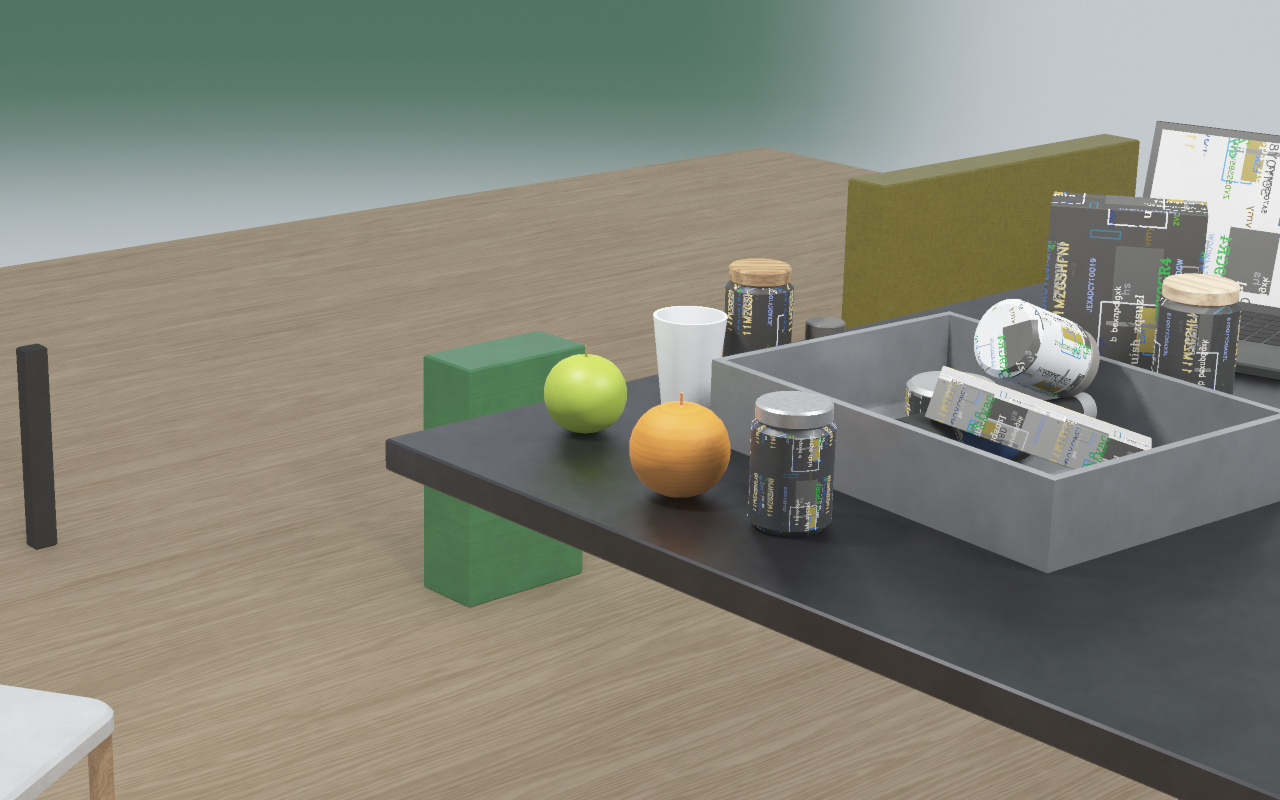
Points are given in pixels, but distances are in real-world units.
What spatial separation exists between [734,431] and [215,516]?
2.71 meters

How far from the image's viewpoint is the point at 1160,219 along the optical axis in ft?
6.99

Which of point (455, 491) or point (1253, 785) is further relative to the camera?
point (455, 491)

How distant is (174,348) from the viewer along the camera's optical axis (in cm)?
573.5

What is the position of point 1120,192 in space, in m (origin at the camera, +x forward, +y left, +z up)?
(5.299, -1.091, 0.471)

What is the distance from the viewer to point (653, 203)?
748.5 centimetres

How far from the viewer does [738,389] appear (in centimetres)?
204.0

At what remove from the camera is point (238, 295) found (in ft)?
20.48

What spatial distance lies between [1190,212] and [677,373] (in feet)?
1.61

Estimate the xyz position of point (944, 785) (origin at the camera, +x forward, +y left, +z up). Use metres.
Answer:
(3.538, -0.462, -0.585)

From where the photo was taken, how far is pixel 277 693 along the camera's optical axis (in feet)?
12.46

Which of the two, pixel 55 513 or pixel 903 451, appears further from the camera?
pixel 55 513

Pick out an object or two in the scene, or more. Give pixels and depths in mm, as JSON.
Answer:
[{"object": "cup", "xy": [688, 351], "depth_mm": 2119}, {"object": "box", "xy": [1028, 422], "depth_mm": 1922}]

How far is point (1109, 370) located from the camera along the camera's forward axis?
82.14 inches

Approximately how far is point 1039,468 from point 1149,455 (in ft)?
0.64

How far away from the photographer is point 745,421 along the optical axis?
2040mm

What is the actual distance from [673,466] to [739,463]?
143 mm

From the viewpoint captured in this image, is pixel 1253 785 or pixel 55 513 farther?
pixel 55 513
